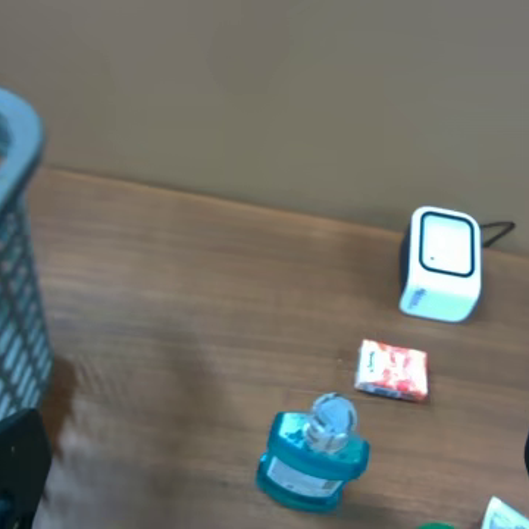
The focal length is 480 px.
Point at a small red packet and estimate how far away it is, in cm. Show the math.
Location: (393, 366)
Edges: (358, 364), (426, 378)
Size in the image = √((426 - 358)² + (378 - 364)²) = 69 px
True size ≈ 7.5 cm
Distance from the camera = focal length · true size / size in the image = 480 · 7.5 / 69 = 52.2 cm
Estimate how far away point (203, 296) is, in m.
0.582
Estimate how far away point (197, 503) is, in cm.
43.0
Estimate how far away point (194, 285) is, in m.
0.591
